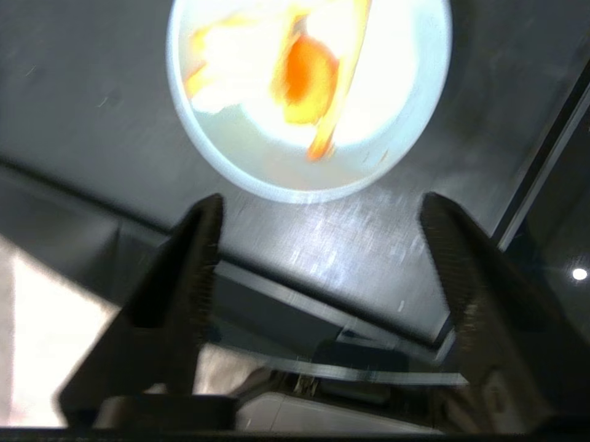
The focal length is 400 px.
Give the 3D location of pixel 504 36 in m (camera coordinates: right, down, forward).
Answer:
(0.094, -0.083, 0.178)

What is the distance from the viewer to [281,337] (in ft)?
0.868

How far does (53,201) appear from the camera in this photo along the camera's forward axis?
289 mm

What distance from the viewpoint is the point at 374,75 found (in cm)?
19.3

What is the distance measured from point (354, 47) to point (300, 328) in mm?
170

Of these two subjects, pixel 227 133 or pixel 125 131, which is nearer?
pixel 227 133

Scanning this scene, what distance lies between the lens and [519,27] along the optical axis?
17.5 centimetres

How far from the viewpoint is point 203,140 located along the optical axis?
0.193 m

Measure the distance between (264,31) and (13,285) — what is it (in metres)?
1.150

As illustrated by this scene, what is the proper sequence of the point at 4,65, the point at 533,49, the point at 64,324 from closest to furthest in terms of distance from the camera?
the point at 533,49
the point at 4,65
the point at 64,324

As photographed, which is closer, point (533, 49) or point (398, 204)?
point (533, 49)

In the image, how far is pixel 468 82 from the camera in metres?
0.187

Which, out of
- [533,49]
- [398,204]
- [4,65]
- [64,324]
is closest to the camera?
[533,49]

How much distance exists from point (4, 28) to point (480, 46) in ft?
0.951

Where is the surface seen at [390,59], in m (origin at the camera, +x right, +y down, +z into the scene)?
(0.045, -0.076, 0.187)

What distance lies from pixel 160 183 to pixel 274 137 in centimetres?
9.2

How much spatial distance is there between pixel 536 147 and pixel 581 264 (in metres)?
0.065

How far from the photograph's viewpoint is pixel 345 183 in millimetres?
186

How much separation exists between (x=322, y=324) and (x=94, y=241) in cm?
17.6

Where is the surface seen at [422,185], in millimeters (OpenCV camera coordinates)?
(66, -18, 207)

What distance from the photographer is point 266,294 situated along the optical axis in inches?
10.20

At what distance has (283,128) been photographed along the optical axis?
209mm
